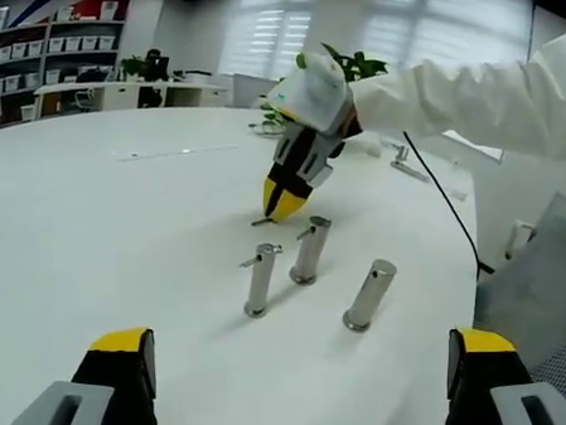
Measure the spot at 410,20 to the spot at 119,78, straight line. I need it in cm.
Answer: Approx. 336.0 centimetres
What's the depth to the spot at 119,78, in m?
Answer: Approx. 2.592 metres
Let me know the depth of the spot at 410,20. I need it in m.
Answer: Approx. 1.866 metres
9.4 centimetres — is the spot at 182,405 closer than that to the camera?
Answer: Nope
